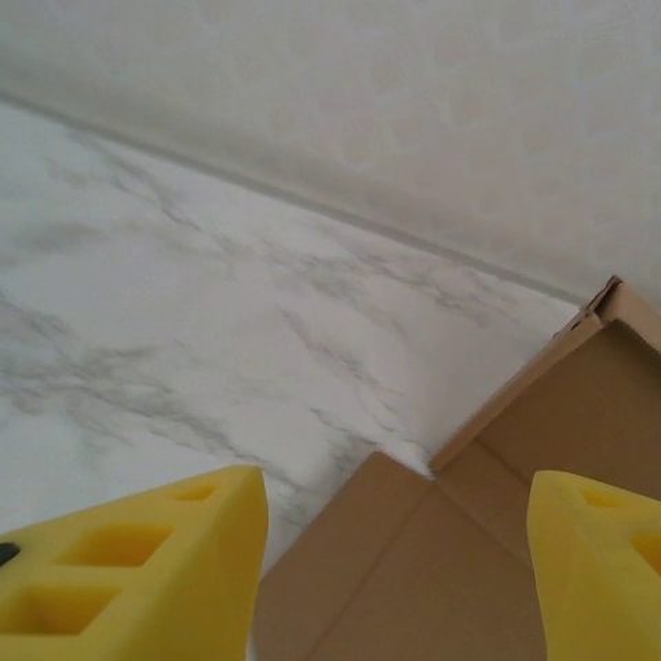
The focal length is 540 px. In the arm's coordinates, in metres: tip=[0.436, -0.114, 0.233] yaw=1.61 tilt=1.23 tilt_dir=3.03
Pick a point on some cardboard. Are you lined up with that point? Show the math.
Cardboard: at (413, 568)
Going straight down, the gripper lands at: (213, 658)
Gap right in the picture ≈ 0.103 m
Gap up in the picture ≈ 0.053 m
Picture right, in the arm's axes = (cos(yaw), sin(yaw)) = (cos(1.61), sin(1.61)) = (-0.039, 0.999)
Picture up, in the arm's axes = (-sin(yaw), cos(yaw)) = (-0.999, -0.039)
Move = gap right · picture right + gap up · picture up = 0.103 · (-0.039, 0.999) + 0.053 · (-0.999, -0.039) = (-0.057, 0.101) m
Goal = tip + move = (0.436, -0.114) + (-0.057, 0.101) = (0.379, -0.013) m
Distance to move = √((-0.057)² + 0.101²) = 0.116 m
Lined up (within 0.02 m)? 0.116 ≥ 0.02, so no
